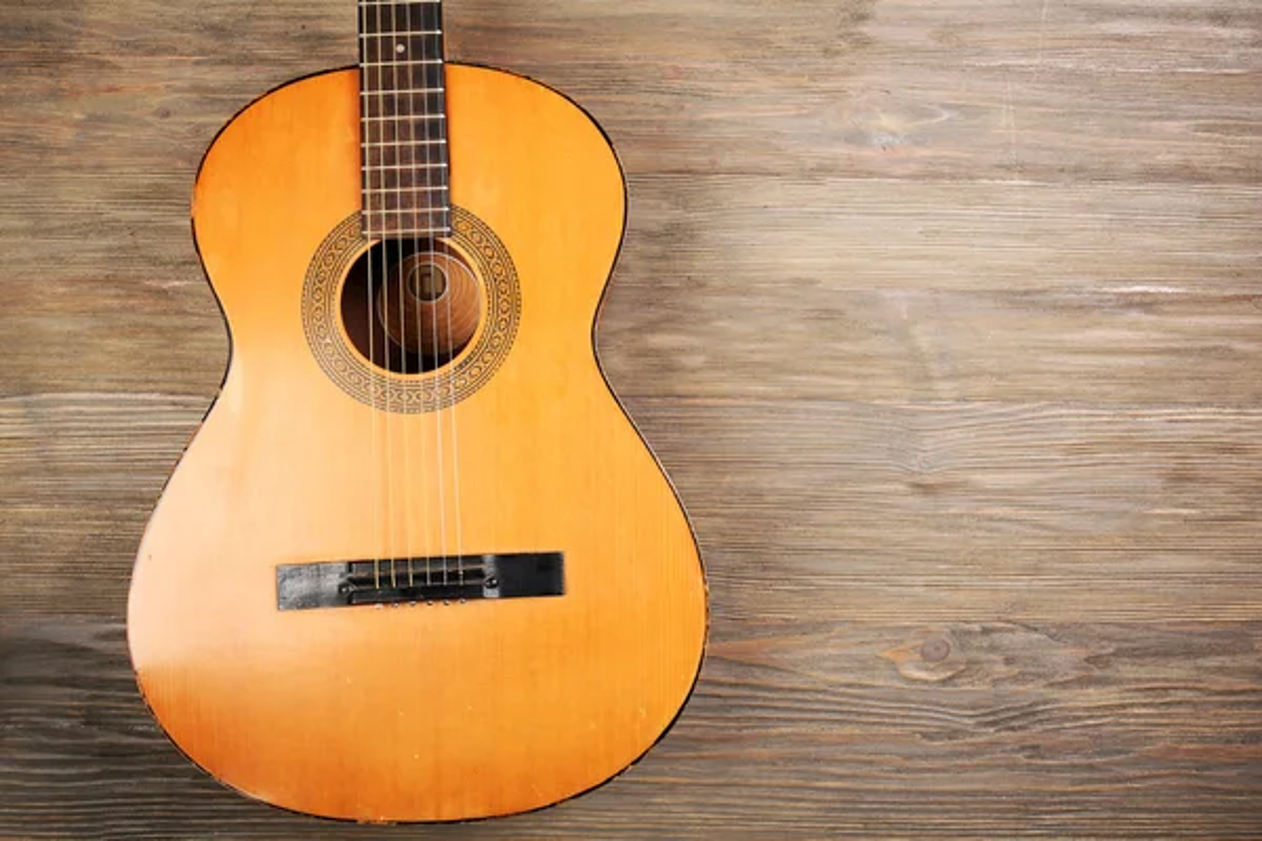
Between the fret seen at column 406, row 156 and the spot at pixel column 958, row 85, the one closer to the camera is the fret seen at column 406, row 156.
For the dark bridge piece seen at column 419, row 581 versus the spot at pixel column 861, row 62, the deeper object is the spot at pixel column 861, row 62.
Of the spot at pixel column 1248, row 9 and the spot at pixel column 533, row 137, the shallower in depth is the spot at pixel column 533, row 137.
